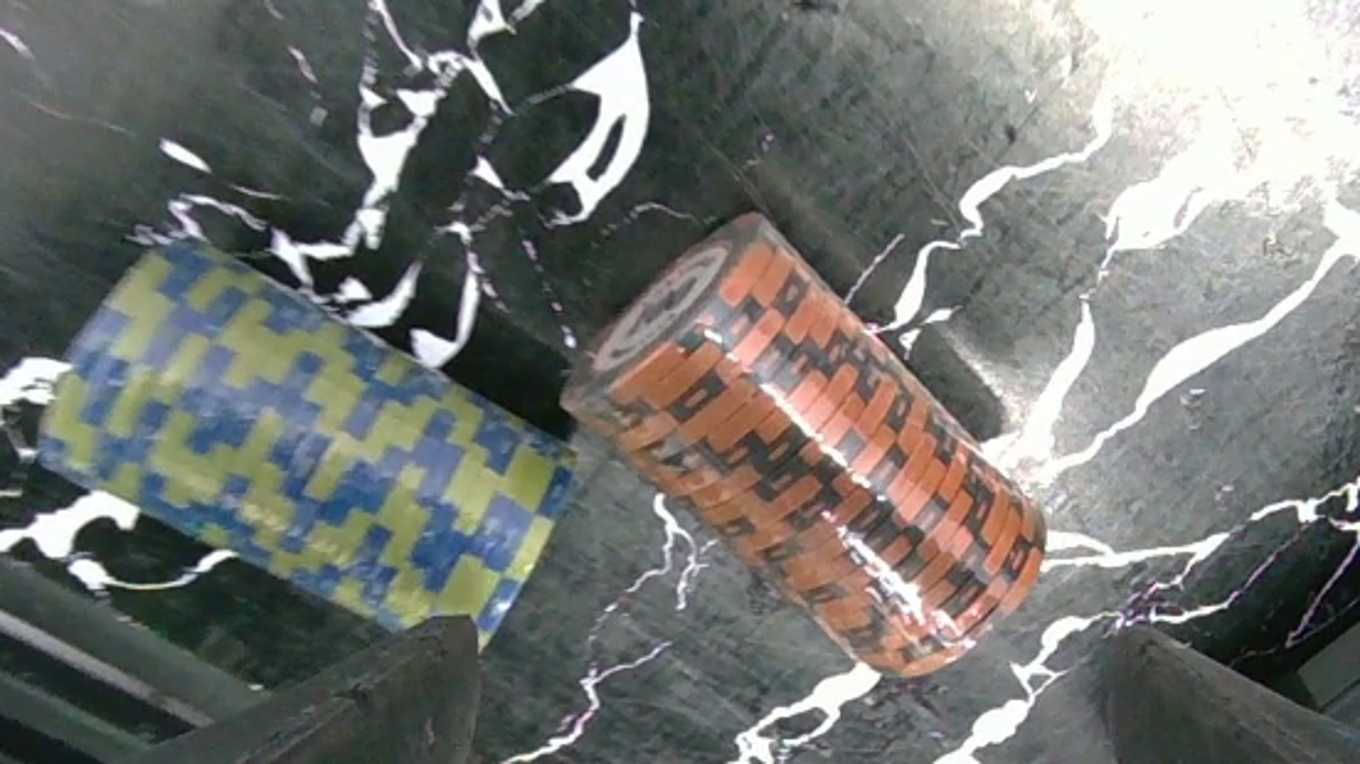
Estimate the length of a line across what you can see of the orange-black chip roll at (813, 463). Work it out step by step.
True span: about 3.6 cm
Endpoints: (730, 543), (909, 373)
Span in the image = sqrt((909 - 730)^2 + (543 - 373)^2) = 247 px
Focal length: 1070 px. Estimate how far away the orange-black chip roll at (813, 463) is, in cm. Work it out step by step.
Distance = focal length * true span / span in the image = 1070 * 3.6 / 247 = 15.6 cm
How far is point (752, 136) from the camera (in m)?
0.162
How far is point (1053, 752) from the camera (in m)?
0.230
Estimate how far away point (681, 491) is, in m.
0.157
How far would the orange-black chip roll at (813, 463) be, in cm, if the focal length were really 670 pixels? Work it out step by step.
Distance = focal length * true span / span in the image = 670 * 3.6 / 247 = 9.8 cm
